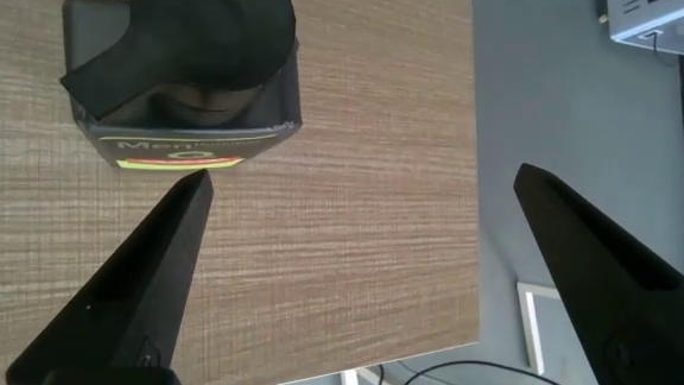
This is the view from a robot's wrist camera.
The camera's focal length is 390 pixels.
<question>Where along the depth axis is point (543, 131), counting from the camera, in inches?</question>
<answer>63.2 inches</answer>
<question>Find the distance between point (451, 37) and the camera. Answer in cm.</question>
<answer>29.0 centimetres</answer>
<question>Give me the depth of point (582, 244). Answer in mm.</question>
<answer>90 millimetres</answer>
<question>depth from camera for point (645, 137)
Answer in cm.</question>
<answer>196.1 centimetres</answer>
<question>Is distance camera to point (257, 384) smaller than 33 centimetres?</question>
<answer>Yes</answer>
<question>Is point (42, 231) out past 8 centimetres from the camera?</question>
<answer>Yes</answer>
